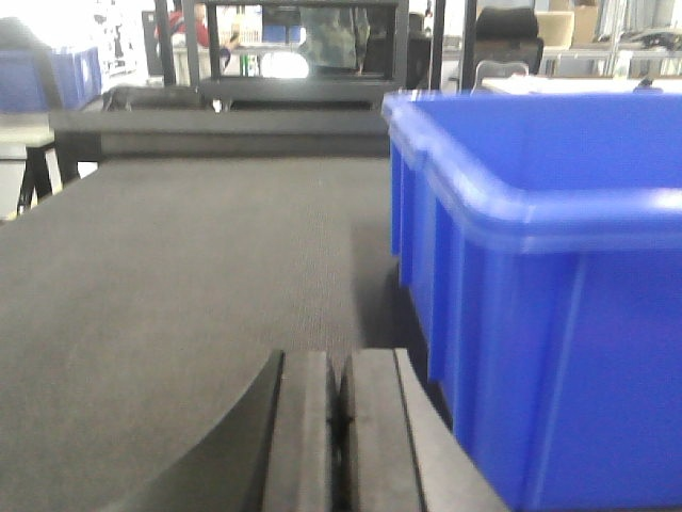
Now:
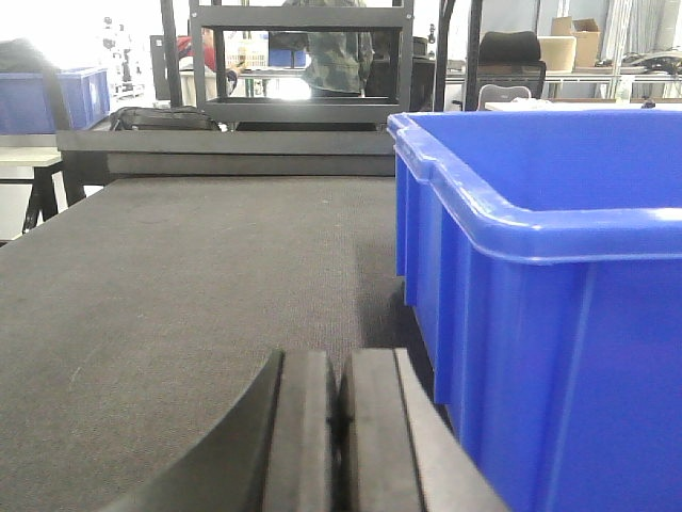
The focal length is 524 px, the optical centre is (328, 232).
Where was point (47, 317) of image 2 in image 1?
[44, 296]
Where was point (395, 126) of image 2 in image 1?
[390, 109]
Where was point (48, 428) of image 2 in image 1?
[48, 405]
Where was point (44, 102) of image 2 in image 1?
[35, 81]
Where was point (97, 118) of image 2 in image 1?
[89, 97]
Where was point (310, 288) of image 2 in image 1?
[305, 267]
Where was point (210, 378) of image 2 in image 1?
[207, 355]
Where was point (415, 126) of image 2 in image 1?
[409, 108]
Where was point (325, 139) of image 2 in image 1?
[320, 117]
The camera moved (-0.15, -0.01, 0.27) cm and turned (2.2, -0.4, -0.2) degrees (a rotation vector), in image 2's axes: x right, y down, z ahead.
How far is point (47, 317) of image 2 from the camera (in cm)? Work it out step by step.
In image 1: (44, 296)
Lens distortion: small
Without the rotation = (44, 296) rotated by (-2.2, 0.4, 0.2) degrees = (47, 315)
Shift in y = 315 − 317 = -2 px, too small to triangulate
Depth ≈ 47.4 cm
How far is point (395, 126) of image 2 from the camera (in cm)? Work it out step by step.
In image 1: (390, 109)
Lens distortion: small
Without the rotation = (390, 109) rotated by (-2.2, 0.4, 0.2) degrees = (394, 130)
Shift in y = 130 − 126 = 4 px, too small to triangulate
Depth ≈ 46.6 cm
